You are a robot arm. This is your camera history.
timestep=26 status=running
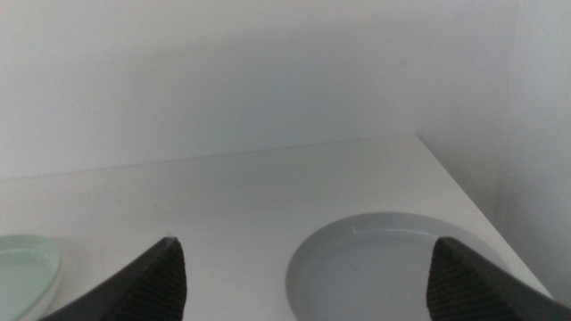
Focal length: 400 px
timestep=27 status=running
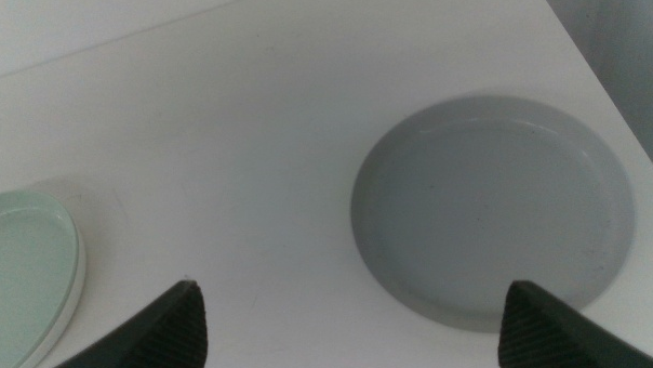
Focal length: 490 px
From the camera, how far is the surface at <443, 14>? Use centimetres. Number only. 47.8
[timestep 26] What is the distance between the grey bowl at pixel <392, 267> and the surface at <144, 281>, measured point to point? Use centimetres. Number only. 32.8
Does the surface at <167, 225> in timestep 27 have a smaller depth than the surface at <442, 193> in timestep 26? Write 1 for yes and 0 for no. 1
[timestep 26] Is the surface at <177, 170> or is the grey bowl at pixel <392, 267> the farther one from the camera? surface at <177, 170>
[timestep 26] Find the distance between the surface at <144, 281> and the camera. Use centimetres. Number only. 9.0
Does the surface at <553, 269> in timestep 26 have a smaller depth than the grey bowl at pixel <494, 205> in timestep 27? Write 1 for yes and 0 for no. 0
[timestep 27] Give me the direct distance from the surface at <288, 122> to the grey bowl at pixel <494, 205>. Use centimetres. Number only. 19.3
